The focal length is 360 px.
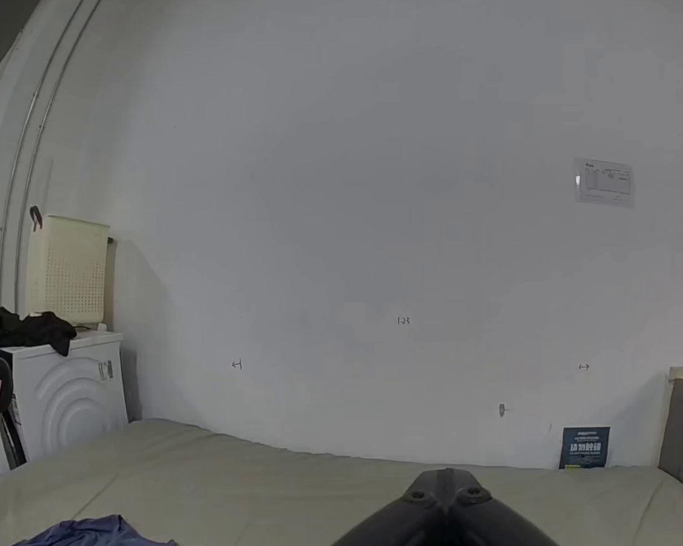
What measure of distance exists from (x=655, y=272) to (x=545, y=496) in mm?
835

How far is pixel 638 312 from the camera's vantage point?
869 millimetres

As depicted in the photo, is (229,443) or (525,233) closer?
(525,233)

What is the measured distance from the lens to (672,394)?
71.8 centimetres

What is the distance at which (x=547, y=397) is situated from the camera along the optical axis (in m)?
0.950

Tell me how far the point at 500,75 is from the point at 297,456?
1515 mm

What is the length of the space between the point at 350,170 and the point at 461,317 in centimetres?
63.4

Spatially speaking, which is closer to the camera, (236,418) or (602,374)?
(602,374)

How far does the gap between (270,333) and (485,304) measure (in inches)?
29.94

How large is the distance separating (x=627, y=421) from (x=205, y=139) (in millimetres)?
2005

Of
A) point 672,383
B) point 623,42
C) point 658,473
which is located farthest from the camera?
point 623,42

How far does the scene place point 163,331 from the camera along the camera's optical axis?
1471 mm

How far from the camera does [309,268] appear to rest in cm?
125.1

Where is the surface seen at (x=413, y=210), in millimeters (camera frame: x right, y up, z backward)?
(231, 208, -1149)

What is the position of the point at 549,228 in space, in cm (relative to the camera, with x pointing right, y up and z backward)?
(65.3, 16.1, -99.8)

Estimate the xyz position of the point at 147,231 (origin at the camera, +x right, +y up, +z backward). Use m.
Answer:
(-0.924, 0.214, -1.553)

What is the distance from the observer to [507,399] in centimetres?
99.4

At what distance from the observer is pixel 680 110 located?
2.784 feet

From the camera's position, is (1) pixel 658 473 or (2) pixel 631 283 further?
(2) pixel 631 283

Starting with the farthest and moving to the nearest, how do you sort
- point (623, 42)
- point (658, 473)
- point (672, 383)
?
point (623, 42), point (672, 383), point (658, 473)

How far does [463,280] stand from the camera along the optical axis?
1.075 metres

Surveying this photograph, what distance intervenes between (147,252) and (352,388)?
113.1cm

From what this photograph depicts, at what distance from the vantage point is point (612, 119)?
3.113 feet
